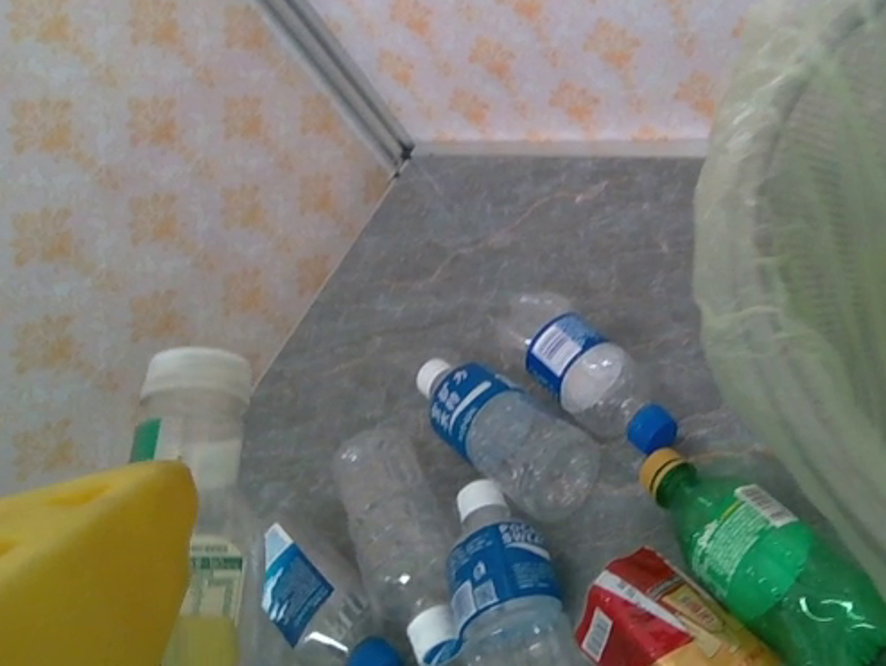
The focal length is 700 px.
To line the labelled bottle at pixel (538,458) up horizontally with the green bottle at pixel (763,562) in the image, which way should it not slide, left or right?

left

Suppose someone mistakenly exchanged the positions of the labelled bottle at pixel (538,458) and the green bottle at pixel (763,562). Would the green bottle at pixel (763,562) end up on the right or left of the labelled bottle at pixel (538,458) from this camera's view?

left

